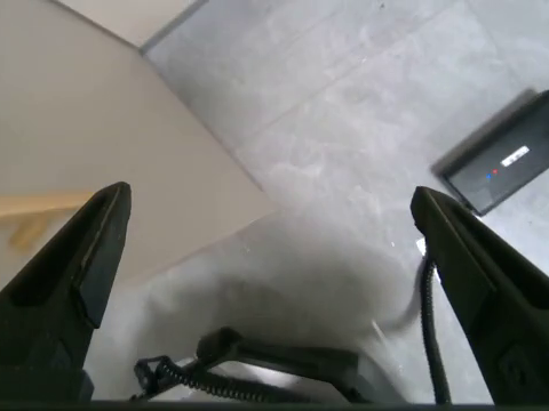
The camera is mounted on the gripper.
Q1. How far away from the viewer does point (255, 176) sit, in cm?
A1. It's about 75 centimeters away.

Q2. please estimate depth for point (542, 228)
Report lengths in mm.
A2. About 644 millimeters.

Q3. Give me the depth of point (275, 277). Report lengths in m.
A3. Estimated at 0.77 meters.

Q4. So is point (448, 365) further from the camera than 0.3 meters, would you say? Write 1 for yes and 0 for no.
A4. 1

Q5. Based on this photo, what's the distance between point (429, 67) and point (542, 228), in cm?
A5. approx 33 centimeters

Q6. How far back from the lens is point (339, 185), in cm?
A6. 71 centimeters, roughly.

